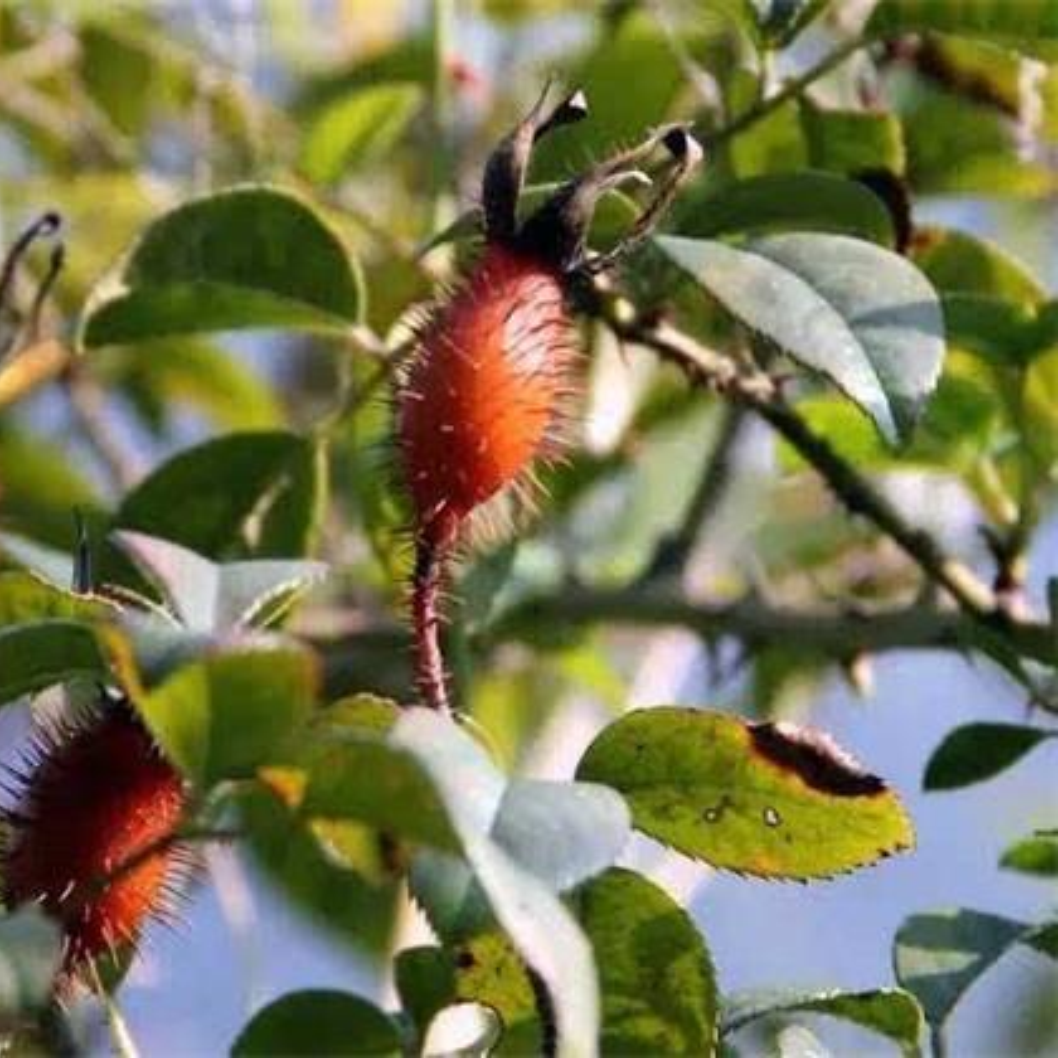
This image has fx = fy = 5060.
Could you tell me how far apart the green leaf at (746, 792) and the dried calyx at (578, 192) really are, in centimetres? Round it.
about 5 cm

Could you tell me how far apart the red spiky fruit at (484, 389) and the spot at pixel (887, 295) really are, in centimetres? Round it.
about 5 cm

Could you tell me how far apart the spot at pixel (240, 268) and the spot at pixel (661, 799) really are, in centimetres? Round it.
about 10 cm

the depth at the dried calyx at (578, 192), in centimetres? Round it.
about 38 cm

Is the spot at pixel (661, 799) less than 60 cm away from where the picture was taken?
yes

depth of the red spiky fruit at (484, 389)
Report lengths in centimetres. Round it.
about 39 cm

